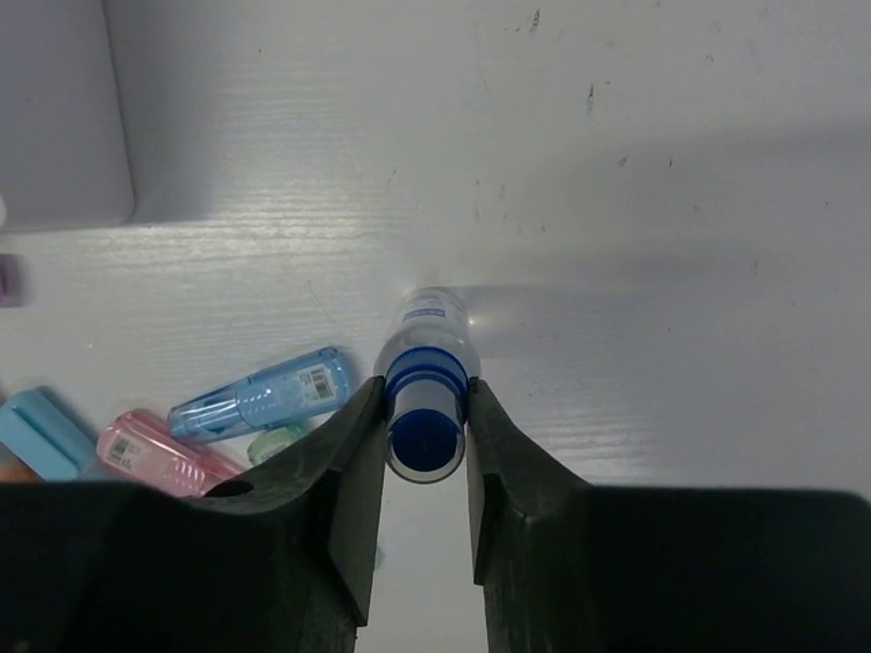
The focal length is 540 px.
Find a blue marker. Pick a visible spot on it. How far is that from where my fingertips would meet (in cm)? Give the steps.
Where the fingertips would meet: pixel (426, 391), depth ≈ 14.9 cm
Blue marker: pixel (301, 388), depth ≈ 22.6 cm
Ahead = object depth − fingertip depth = 22.6 − 14.9 = 7.7 cm
Right of the fingertips ≈ -5.6 cm
Down from the fingertips ≈ 0.9 cm
Total distance = √(ahead² + right² + down²) = √(7.7² + (-5.6)² + 0.9²) = 9.6 cm
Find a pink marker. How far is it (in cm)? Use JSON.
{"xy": [138, 448], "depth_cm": 23.2}
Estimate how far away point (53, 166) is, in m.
0.176
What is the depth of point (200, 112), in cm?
21.7
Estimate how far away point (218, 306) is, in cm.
23.3
